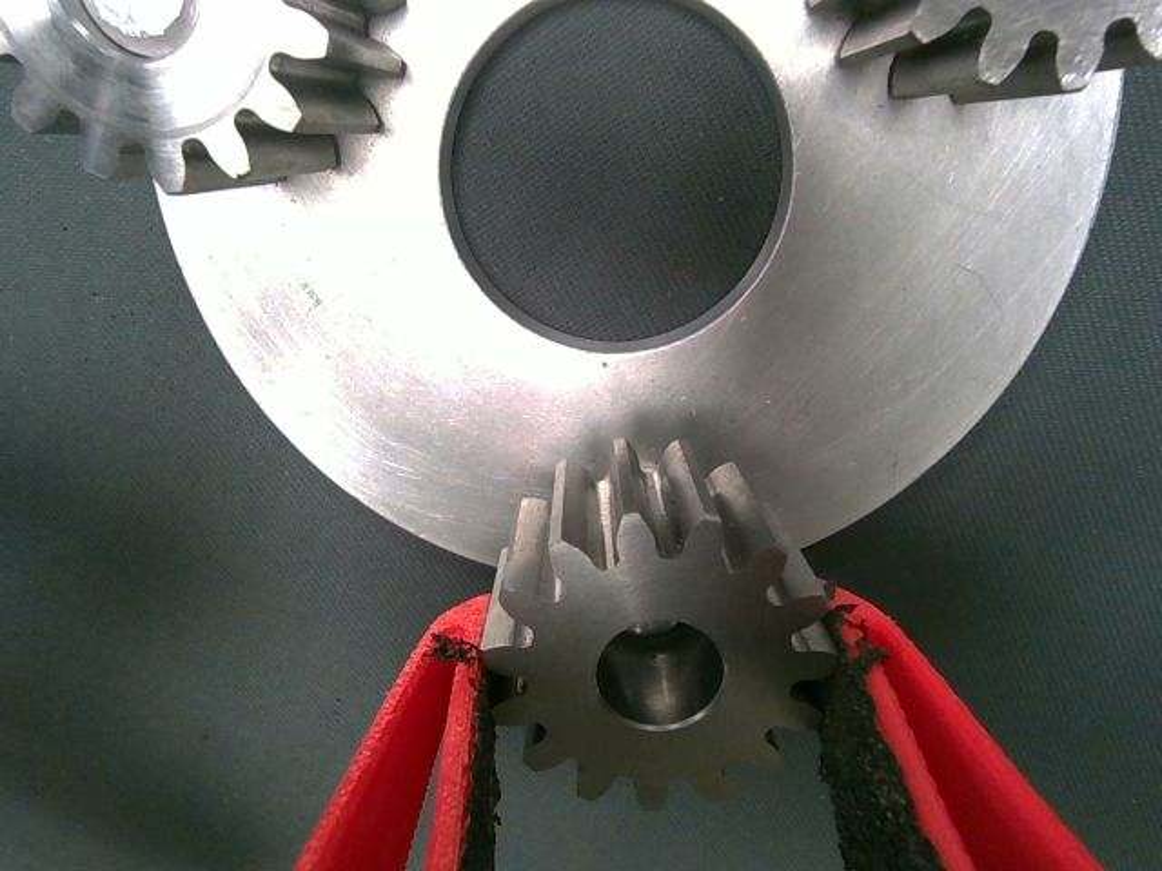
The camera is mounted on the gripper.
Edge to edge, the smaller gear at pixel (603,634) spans 3.8 cm.
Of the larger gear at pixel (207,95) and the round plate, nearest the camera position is the larger gear.
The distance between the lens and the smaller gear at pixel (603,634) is 7.7 cm.
